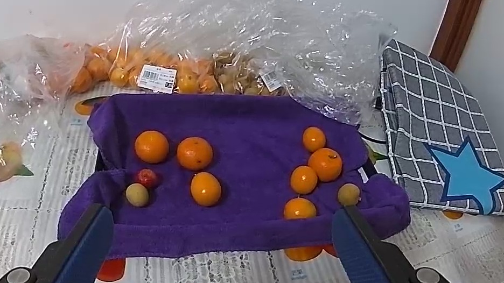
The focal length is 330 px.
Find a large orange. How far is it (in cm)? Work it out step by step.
Position in the image: (194, 151)
Endpoints: (176, 153), (212, 153)
Size in the image = 212 - 176 = 36 px
True size ~ 4.2 cm
Depth = focal length * true size / size in the image = 330 * 4.2 / 36 = 38.5 cm
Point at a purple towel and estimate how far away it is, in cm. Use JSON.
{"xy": [253, 134], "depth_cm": 45.2}
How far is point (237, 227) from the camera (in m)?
0.301
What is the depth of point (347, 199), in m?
0.359
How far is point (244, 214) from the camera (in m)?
0.351
